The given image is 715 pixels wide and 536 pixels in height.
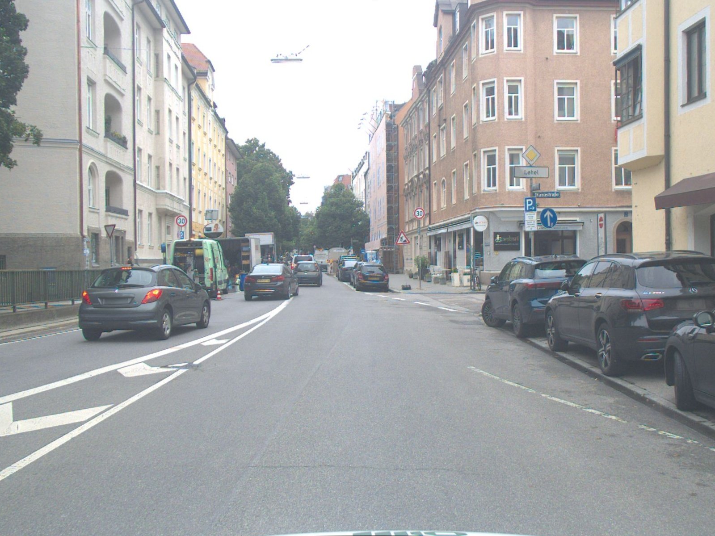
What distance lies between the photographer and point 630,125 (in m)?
20.9

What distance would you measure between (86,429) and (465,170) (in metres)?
37.9

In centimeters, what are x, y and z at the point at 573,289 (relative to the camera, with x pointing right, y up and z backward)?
(357, -33, -1187)

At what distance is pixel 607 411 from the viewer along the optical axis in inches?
296

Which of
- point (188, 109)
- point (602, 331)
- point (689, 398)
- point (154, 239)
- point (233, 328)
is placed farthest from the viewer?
point (188, 109)

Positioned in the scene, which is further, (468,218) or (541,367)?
(468,218)

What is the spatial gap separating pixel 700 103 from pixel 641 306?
415 inches

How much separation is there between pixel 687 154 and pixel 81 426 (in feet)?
54.2

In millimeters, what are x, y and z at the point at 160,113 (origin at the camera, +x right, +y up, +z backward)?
(-13154, 9828, -48300)

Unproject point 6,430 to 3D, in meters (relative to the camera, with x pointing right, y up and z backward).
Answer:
(-3.22, -1.42, -6.69)

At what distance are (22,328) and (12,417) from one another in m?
11.1

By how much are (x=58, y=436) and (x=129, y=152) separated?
37027 millimetres

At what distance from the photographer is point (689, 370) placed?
24.5 ft

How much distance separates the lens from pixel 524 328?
1509cm

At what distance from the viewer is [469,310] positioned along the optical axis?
77.5 feet

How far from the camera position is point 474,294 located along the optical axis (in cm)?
3257

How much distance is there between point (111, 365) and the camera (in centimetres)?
1101

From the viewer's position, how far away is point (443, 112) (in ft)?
160

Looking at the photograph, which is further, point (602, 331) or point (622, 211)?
point (622, 211)

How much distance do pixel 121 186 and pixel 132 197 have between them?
1874mm

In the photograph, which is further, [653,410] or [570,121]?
[570,121]

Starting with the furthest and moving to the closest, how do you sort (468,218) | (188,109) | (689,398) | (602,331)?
(188,109) > (468,218) > (602,331) > (689,398)

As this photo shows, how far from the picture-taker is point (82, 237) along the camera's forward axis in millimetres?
32385
